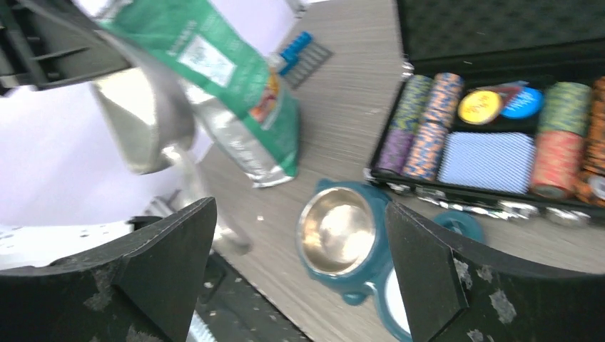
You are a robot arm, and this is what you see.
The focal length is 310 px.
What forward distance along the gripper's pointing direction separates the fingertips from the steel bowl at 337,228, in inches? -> 5.5 in from the fingertips.
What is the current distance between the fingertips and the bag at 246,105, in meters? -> Looks like 0.359 m.
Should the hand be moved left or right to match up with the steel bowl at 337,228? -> Confirmed: right.
